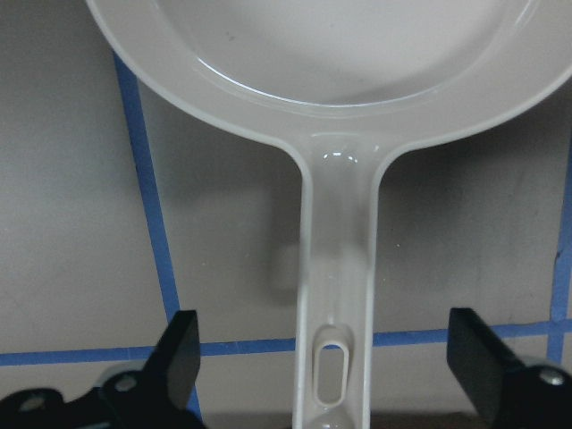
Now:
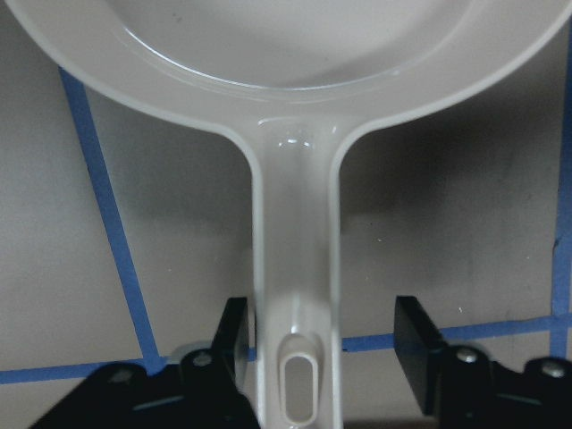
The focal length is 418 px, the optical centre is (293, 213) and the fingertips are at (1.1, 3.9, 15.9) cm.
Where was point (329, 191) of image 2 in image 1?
[370, 202]
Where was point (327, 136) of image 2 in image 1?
[370, 152]
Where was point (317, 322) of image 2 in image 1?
[350, 316]
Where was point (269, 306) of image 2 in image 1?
[308, 299]
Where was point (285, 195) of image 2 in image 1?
[327, 201]
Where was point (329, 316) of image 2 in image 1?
[363, 312]
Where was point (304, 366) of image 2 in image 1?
[336, 354]
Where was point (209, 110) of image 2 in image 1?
[264, 123]
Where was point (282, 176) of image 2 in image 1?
[325, 185]
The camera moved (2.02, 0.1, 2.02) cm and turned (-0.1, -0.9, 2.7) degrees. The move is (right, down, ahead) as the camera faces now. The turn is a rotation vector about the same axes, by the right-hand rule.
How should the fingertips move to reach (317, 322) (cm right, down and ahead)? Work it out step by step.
In image 1: (350, 316)
Lens distortion: small
Without the rotation = (350, 316) rotated by (0.1, 0.9, -2.7) degrees = (361, 313)
Parallax in x = 361 - 317 = 44 px
Pixels from centre = 361 - 293 = 68 px
Depth = (focal length × move right - pixels from centre × move ahead) / parallax = (418 × 2.02 - 68 × 2.02) / 44 = (844.36 - 137.36) / 44 = 707 / 44 = 16.1 cm
Right of the camera = (x - centre x) × depth / focal length = (317 - 293) × 16.1 / 418 = 0.9 cm
Down from the camera = (y - centre y) × depth / focal length = (322 - 213) × 16.1 / 418 = 4.2 cm
Offset = (right, down, depth) - fingertips = (0.9, 4.2, 16.1) - (1.1, 3.9, 15.9) = (-0.2, 0.3, 0.2) cm
Between the fingers? yes
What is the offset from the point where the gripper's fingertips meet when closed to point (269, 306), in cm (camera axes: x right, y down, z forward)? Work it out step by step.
In image 1: (308, 299)
Lens distortion: small
Without the rotation = (308, 299) rotated by (0.1, 0.9, -2.7) degrees = (319, 297)
Parallax in x = 319 - 269 = 50 px
Pixels from centre = 319 - 293 = 26 px
Depth = (focal length × move right - pixels from centre × move ahead) / parallax = (418 × 2.02 - 26 × 2.02) / 50 = (844.36 - 52.52) / 50 = 791.84 / 50 = 15.8 cm
Right of the camera = (x - centre x) × depth / focal length = (269 - 293) × 15.8 / 418 = -0.9 cm
Down from the camera = (y - centre y) × depth / focal length = (306 - 213) × 15.8 / 418 = 3.5 cm
Offset = (right, down, depth) - fingertips = (-0.9, 3.5, 15.8) - (1.1, 3.9, 15.9) = (-2.0, -0.4, -0.1) cm
Between the fingers? maybe
